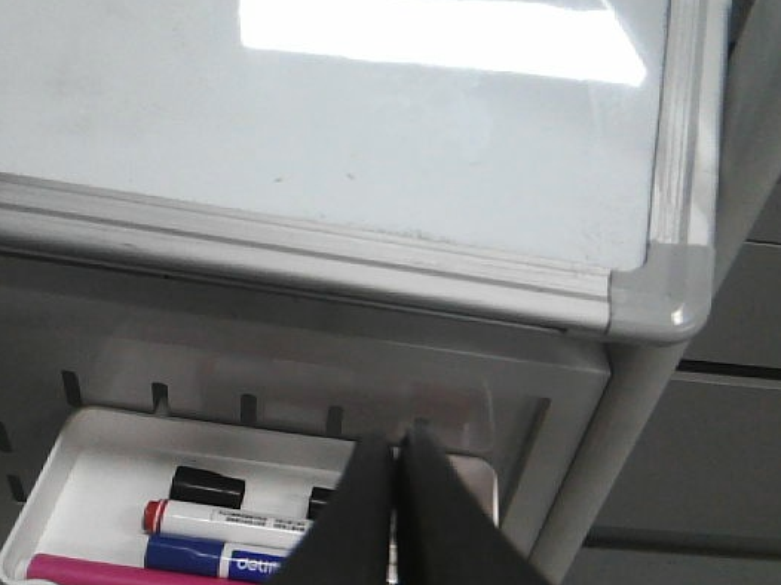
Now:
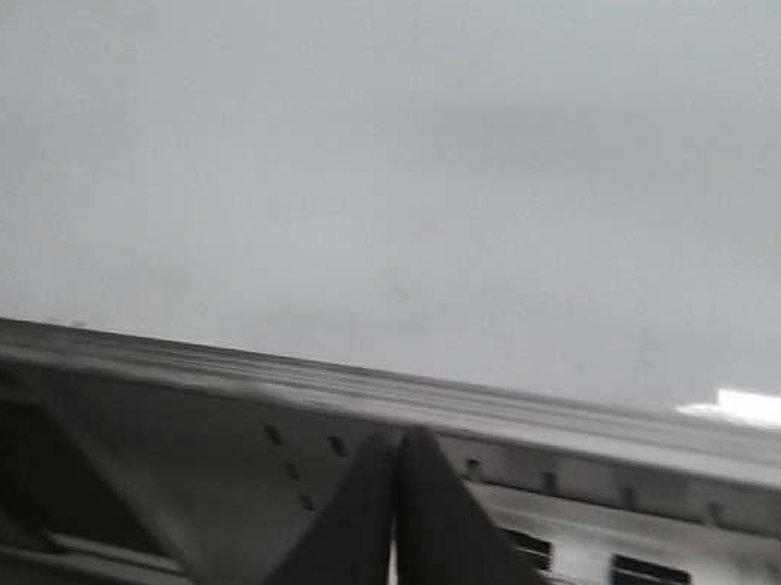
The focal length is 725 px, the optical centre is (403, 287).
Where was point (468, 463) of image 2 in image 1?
[155, 390]
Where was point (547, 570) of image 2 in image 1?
[235, 508]
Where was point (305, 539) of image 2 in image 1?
on the gripper
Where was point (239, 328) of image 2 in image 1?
out of view
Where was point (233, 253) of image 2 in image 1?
out of view
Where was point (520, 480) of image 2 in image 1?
[215, 409]
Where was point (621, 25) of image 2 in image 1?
out of view
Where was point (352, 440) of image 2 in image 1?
[2, 360]
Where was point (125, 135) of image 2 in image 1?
out of view
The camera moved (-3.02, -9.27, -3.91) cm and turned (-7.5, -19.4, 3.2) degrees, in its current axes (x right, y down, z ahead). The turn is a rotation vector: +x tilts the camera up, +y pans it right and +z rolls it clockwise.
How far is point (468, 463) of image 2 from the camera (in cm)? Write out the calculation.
Same point in image 1: (155, 390)
Lens distortion: small
With the camera's turn undone = (155, 390) rotated by (7.5, 19.4, -3.2) degrees = (414, 297)
Parallax in y = 297 − 463 = -166 px
Pixels from centre = 297 − 287 = 10 px
Depth = (focal length × move down − pixels from centre × move ahead) / parallax = (725 × (-9.27) − 10 × (-3.91)) / (-166) = (-6720.75 − (-39.1)) / (-166) = -6681.65 / (-166) = 40.3 cm
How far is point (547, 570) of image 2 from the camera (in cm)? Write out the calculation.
Same point in image 1: (235, 508)
Lens distortion: small
With the camera's turn undone = (235, 508) rotated by (7.5, 19.4, -3.2) degrees = (495, 406)
Parallax in y = 406 − 570 = -164 px
Pixels from centre = 406 − 287 = 119 px
Depth = (focal length × move down − pixels from centre × move ahead) / parallax = (725 × (-9.27) − 119 × (-3.91)) / (-164) = (-6720.75 − (-465.29)) / (-164) = -6255.46 / (-164) = 38.1 cm
